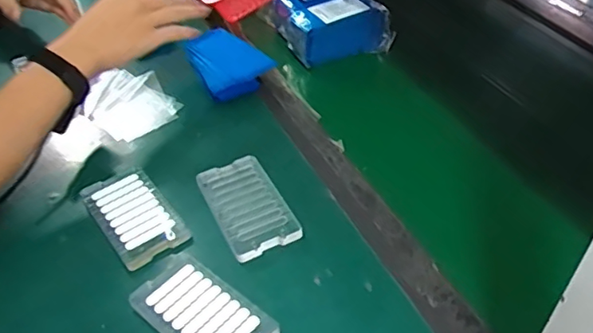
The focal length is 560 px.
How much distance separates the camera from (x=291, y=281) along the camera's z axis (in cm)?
51.3

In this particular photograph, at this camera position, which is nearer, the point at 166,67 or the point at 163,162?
the point at 163,162

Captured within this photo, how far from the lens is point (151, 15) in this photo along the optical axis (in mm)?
627

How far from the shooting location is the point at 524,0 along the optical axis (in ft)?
3.07

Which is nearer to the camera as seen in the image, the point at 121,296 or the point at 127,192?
the point at 121,296

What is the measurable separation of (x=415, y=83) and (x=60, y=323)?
0.52 meters

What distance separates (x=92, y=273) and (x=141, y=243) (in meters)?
0.05

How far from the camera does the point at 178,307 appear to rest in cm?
48.2

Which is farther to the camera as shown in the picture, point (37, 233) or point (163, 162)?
point (163, 162)

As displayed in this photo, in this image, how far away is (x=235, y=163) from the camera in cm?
60.6

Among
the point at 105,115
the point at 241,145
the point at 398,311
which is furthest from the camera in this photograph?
the point at 105,115

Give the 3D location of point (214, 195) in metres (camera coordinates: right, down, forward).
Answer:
(-0.085, 0.030, 0.579)

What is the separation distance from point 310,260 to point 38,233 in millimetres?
287

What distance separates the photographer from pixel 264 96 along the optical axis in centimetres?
70.5

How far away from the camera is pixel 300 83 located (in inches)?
30.16

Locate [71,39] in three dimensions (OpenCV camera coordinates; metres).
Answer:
(-0.235, -0.132, 0.583)

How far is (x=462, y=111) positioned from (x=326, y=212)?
0.29 m

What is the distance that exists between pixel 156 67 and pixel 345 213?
15.07 inches

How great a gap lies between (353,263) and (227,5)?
1.522ft

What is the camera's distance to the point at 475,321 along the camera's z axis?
47.8 centimetres

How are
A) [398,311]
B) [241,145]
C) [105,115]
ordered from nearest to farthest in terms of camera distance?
[398,311] → [241,145] → [105,115]

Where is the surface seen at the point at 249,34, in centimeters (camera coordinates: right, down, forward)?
(-7.2, -20.1, 85.0)

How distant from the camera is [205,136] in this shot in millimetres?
661
